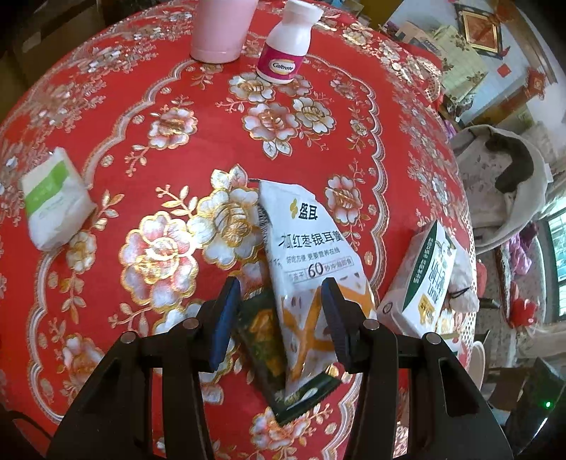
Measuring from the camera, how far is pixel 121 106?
143 mm

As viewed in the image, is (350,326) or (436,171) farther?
(436,171)

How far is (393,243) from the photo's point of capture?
0.637ft

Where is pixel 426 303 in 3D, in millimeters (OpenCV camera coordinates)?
(116, 57, 138)

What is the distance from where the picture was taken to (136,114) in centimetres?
14.7

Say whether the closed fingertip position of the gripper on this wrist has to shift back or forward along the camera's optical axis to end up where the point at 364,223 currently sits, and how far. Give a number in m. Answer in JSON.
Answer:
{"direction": "forward", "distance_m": 0.057}

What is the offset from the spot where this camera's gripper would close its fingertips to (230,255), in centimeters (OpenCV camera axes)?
(-3.2, -1.9, 1.0)

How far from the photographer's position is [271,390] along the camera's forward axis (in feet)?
0.326

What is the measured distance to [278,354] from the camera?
0.107 meters

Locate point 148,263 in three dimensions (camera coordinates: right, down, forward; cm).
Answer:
(-8.4, 2.0, 12.0)

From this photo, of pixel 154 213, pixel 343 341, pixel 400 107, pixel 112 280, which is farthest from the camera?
pixel 400 107

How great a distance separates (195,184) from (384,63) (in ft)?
1.979

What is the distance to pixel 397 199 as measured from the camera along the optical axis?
0.714ft

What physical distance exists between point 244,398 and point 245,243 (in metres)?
0.107

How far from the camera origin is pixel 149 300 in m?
0.114

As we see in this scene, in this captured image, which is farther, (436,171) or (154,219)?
(436,171)

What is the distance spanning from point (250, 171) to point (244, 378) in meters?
0.150

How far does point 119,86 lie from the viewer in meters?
0.148

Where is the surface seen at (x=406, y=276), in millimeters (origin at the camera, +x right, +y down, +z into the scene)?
(106, 38, 159)

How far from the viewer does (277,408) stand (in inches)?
3.86

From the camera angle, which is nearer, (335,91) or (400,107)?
(335,91)

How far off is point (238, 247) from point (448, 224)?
29.9 cm

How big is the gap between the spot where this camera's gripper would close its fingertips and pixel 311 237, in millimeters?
39

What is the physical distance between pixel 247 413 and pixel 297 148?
0.714 feet

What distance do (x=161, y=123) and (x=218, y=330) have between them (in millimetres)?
171

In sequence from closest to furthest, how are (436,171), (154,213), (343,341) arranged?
(343,341) < (154,213) < (436,171)

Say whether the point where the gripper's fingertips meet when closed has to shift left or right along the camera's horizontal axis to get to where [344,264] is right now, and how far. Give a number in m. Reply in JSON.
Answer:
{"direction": "right", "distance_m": 0.044}
